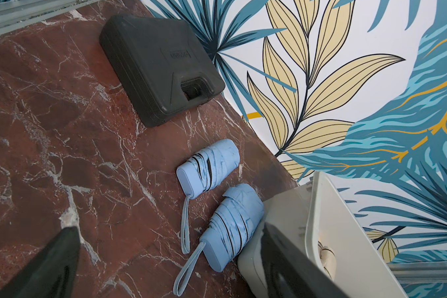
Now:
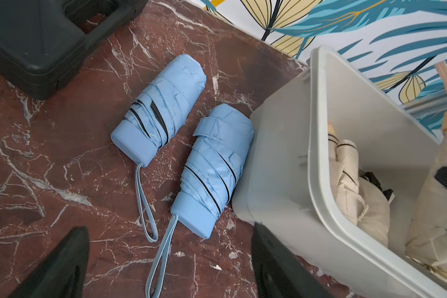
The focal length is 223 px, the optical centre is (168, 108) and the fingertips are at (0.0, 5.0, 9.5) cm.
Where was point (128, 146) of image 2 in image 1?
[188, 179]
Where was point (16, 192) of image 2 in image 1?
[121, 173]
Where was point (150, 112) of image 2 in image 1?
[205, 165]
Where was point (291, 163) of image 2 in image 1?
[293, 234]
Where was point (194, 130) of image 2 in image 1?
[224, 193]
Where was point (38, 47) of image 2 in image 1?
[168, 99]
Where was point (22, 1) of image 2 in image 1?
[166, 73]
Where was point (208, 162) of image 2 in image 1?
[232, 216]
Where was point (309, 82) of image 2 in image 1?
[311, 188]
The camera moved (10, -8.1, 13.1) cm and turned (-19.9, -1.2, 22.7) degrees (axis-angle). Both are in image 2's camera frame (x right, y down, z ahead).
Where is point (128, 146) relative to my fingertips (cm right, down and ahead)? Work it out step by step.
In image 1: (188, 179)
Lens distortion: small
Corrected for the turn = (188, 179) rotated by (19.9, 1.2, -22.7) degrees = (202, 88)
Shift in x = 202 - 128 = 74 px
Pixels from centre = 202 - 168 = 34 px
Depth = (focal length · move right - pixels from centre · move ahead) / shift = (223 · 10 - 34 · 13.1) / 74 = (2230 - 445.4) / 74 = 1784.6 / 74 = 24.1 cm
Right of the camera ≈ -4.2 cm
Down from the camera ≈ 3.9 cm
Offset = (right, down, depth) - fingertips = (-4.2, 3.9, 24.1) - (0.0, 5.0, 9.5) = (-4.2, -1.1, 14.6) cm
Is that point where the fingertips would close? no
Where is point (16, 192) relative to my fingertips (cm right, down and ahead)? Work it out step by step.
In image 1: (121, 173)
Lens distortion: small
Corrected for the turn = (121, 173) rotated by (19.9, 1.2, -22.7) degrees = (140, 107)
Shift in x = 140 - 16 = 124 px
Pixels from centre = 140 - 168 = -28 px
Depth = (focal length · move right - pixels from centre · move ahead) / shift = (223 · 10 - (-28) · 13.1) / 124 = (2230 - (-366.8)) / 124 = 2596.8 / 124 = 20.9 cm
Right of the camera ≈ -14.3 cm
Down from the camera ≈ 7.4 cm
Offset = (right, down, depth) - fingertips = (-14.3, 7.4, 20.9) - (0.0, 5.0, 9.5) = (-14.3, 2.4, 11.4) cm
Is that point where the fingertips would close? no
